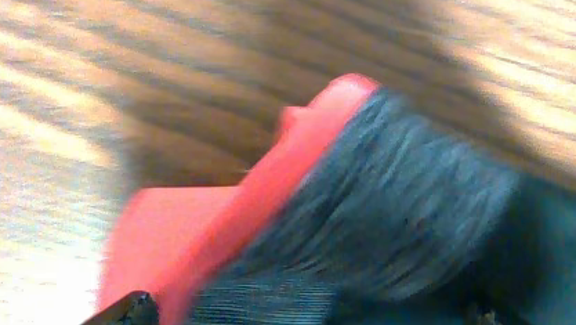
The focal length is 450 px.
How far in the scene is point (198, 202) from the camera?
0.452 feet

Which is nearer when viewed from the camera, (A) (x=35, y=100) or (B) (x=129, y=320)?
(B) (x=129, y=320)

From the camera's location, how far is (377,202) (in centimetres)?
14.2

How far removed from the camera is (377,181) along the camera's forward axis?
142 mm

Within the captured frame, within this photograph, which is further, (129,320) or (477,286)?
(477,286)

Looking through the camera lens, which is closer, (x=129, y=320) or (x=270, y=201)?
(x=129, y=320)

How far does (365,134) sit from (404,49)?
0.111ft

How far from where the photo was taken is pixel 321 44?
5.77 inches

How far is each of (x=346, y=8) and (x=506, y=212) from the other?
0.287 feet

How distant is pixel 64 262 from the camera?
0.135 metres

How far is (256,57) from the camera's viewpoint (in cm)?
14.4

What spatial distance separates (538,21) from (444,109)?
0.049m

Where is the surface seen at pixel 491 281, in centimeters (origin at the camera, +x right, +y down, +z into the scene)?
(7.0, 4.1, 15.2)

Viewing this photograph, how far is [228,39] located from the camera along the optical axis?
0.470 ft

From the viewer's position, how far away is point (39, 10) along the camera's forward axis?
0.137 m

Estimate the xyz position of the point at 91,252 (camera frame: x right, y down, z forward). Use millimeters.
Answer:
(-59, 27, 136)

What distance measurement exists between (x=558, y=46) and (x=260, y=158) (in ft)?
0.375

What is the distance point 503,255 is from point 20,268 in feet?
0.504

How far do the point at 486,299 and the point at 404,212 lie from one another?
0.148ft

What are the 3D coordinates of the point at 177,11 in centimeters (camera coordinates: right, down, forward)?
(-3.5, -4.7, 14.2)

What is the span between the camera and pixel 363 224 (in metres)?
0.142
